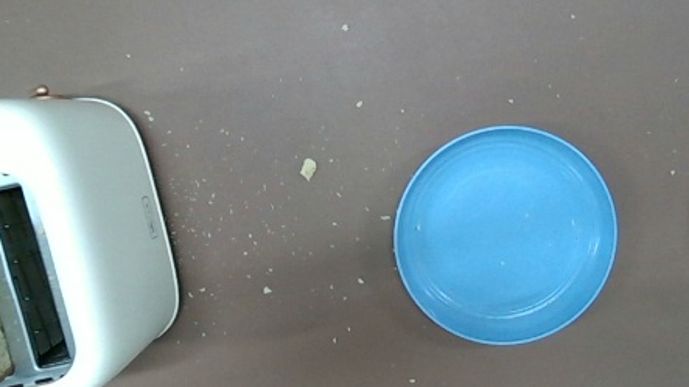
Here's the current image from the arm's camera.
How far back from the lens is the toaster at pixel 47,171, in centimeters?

40

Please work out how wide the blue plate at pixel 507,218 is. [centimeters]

20

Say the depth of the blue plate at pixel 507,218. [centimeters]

55

